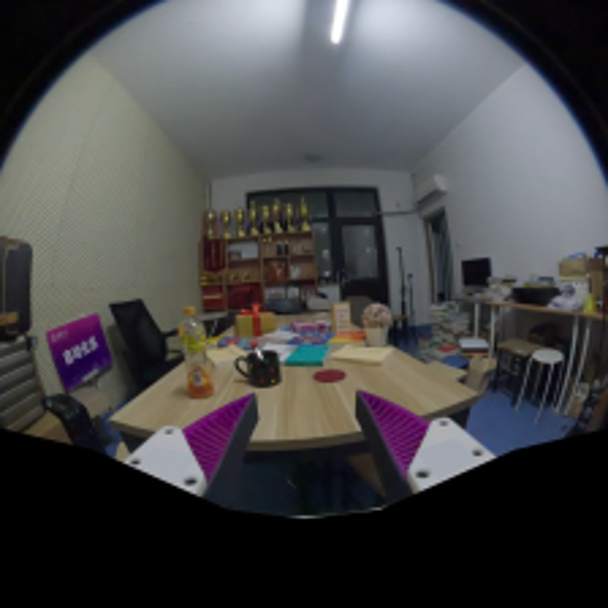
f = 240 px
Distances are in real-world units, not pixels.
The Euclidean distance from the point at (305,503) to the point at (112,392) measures 1.7m.
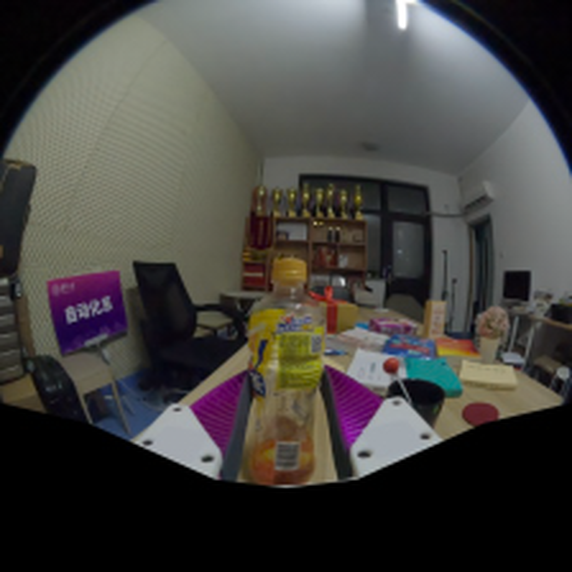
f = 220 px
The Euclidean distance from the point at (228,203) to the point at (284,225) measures 1.0m.
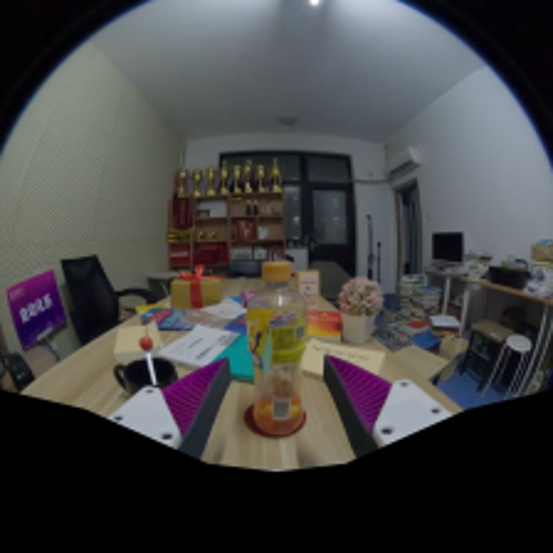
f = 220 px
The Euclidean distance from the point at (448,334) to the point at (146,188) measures 3.6m.
